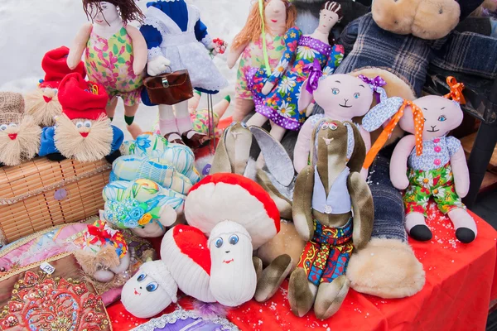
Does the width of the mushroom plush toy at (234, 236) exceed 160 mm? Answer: Yes
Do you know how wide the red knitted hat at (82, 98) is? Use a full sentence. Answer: The width of the red knitted hat at (82, 98) is 98 mm.
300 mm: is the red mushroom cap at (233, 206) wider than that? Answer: No
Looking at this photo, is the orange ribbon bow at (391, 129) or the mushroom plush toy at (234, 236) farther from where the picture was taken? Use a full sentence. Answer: Comparing the orange ribbon bow at (391, 129) with the mushroom plush toy at (234, 236), the object at greater depth is the orange ribbon bow.
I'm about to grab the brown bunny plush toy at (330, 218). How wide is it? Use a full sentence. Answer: The true width of the brown bunny plush toy at (330, 218) is 136 mm.
